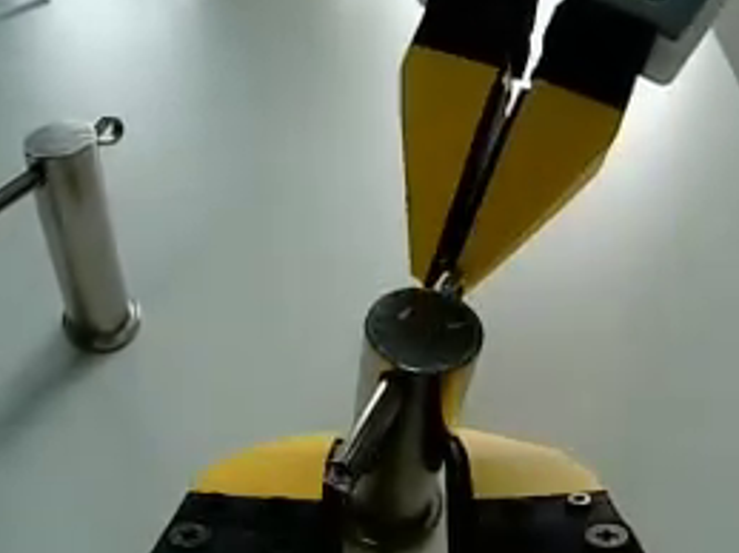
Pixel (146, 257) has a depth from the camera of 7.9 inches.
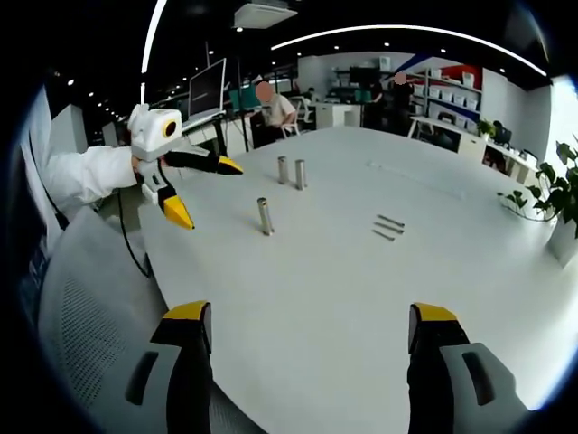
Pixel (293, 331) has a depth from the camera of 7.0 inches.
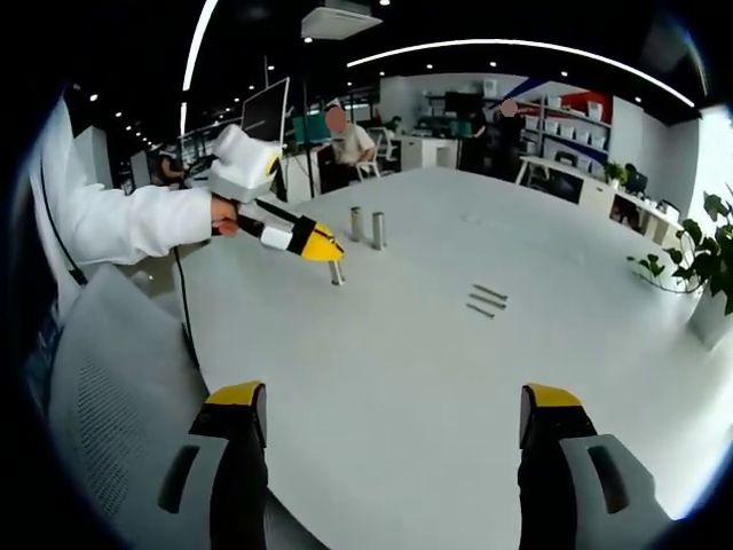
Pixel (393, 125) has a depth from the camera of 156.8 inches.
